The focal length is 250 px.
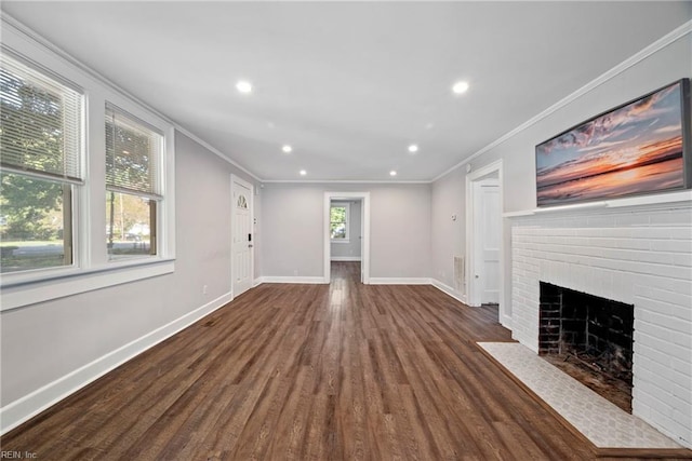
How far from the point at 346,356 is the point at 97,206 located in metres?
2.55

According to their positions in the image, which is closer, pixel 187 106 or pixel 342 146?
pixel 187 106

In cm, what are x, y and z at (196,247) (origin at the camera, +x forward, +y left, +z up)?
(345, 204, -24)

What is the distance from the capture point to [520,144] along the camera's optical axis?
3.02m

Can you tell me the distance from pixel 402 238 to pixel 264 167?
3.43m

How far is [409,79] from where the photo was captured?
6.65 feet

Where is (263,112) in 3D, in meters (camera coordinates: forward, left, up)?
(2.60, 0.85, 1.21)

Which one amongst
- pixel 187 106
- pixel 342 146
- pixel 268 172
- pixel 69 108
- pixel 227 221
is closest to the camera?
pixel 69 108

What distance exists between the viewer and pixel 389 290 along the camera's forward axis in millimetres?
5336

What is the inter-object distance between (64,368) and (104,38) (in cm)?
232

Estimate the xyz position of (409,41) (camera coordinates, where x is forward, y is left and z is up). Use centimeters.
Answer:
(163, -41, 122)

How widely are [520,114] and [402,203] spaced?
3.39 metres

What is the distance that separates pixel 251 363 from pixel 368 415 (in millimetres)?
1212

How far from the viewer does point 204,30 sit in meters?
1.56

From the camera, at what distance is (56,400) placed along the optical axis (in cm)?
178

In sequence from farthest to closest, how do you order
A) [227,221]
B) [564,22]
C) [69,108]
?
[227,221] → [69,108] → [564,22]

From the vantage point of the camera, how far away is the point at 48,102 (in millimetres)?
1812

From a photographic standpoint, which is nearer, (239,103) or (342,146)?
(239,103)

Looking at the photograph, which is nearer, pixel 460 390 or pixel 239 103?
pixel 460 390

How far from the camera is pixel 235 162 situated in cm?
452

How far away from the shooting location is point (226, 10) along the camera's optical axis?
55.9 inches

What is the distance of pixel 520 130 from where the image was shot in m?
2.99

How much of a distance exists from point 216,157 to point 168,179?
3.83ft
